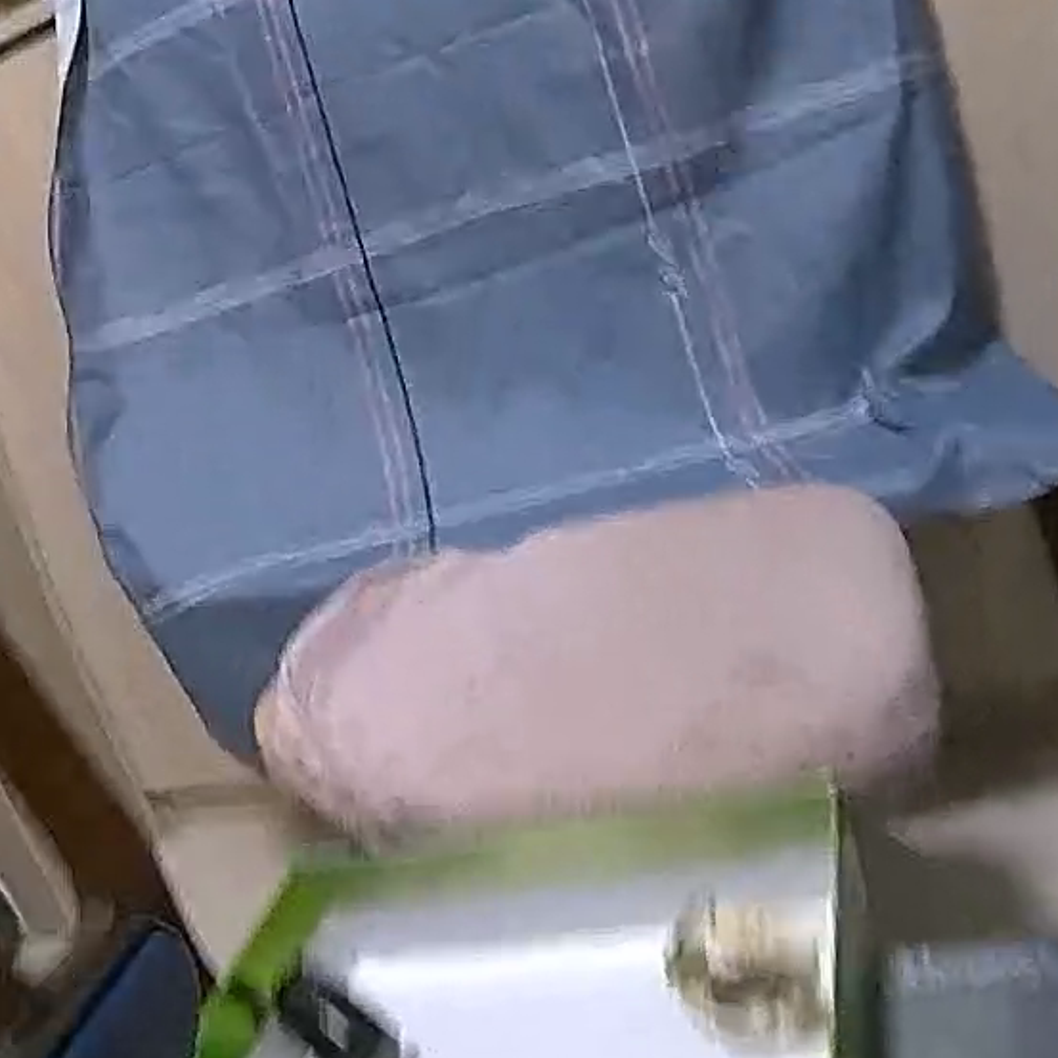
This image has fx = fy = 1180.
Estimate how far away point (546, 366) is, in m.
1.154
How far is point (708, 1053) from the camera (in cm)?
47.0
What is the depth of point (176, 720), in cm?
149.5
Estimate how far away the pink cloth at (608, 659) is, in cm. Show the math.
True span ≈ 39.8 cm
Opposite edges: (263, 698), (924, 625)
Span in the image = √((924 − 263)² + (698 − 625)²) = 665 px
Distance from the camera = focal length × true span ÷ span in the image = 1180 × 39.8 ÷ 665 = 70.6 cm
